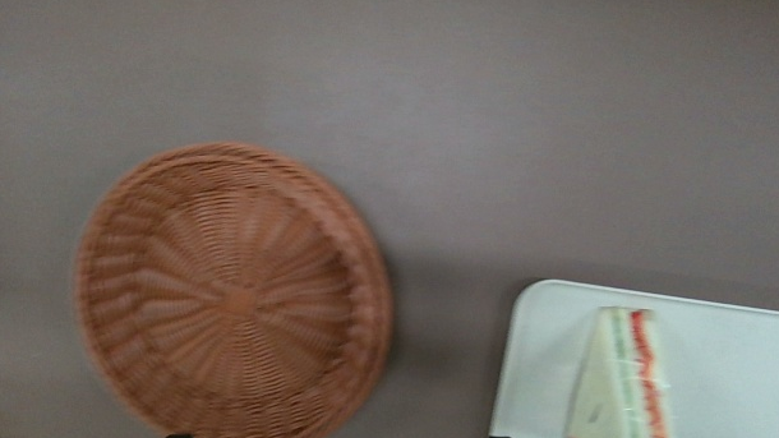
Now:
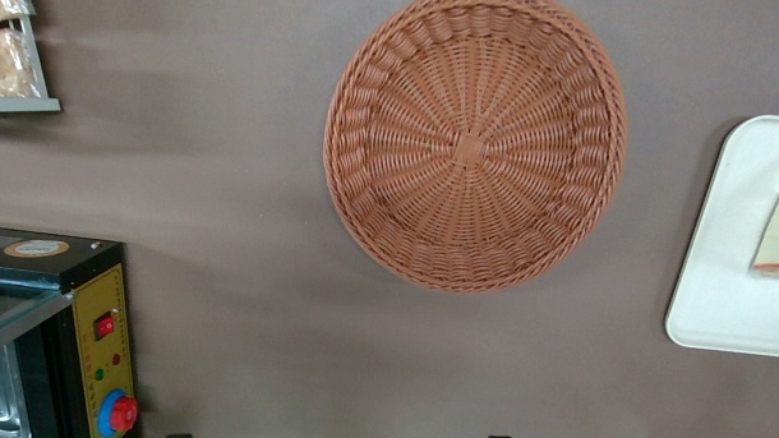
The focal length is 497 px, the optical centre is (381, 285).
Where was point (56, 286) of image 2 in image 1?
out of view
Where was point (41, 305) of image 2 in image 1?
out of view
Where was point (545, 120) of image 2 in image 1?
[319, 275]
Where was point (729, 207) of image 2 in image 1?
[533, 372]
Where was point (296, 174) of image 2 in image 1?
[71, 314]
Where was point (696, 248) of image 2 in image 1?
[503, 414]
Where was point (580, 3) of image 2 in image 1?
[351, 158]
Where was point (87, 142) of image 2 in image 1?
out of view
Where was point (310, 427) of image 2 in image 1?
out of view
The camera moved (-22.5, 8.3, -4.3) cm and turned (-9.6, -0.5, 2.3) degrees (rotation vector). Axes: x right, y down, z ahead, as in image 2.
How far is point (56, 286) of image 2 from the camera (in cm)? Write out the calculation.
Match in image 1: out of view, so can't triangulate
Depth ≈ 49.1 cm
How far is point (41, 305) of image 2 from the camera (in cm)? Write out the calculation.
Match in image 1: out of view, so can't triangulate
Depth ≈ 46.8 cm
